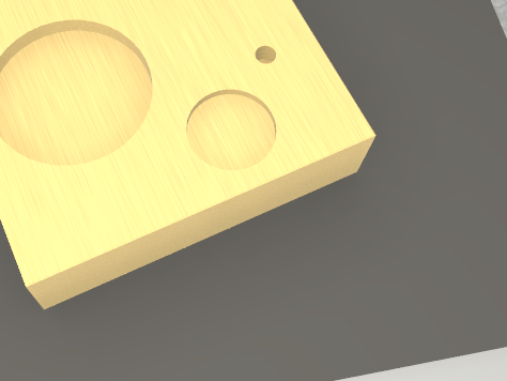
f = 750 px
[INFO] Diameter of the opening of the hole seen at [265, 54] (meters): 0.007
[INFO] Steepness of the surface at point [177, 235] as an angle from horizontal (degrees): 90
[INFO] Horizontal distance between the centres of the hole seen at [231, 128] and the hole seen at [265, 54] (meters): 0.030
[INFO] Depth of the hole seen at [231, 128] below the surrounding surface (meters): 0.003
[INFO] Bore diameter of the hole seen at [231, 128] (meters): 0.028
